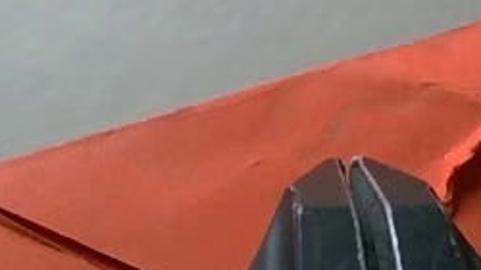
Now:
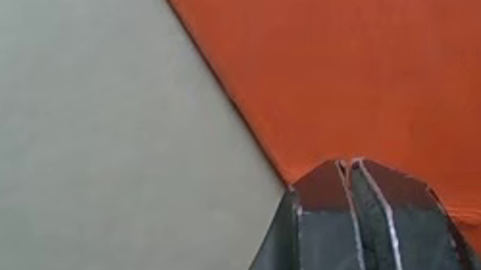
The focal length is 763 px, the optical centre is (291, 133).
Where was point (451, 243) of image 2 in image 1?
on the gripper
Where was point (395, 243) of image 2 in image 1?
on the gripper
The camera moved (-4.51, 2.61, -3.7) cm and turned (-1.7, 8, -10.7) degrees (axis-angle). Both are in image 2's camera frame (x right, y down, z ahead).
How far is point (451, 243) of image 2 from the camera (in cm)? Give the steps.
Same point in image 1: it moves with the camera, so can't triangulate
Depth: about 7.1 cm
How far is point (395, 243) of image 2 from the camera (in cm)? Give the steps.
Same point in image 1: it moves with the camera, so can't triangulate
Depth: about 6.9 cm
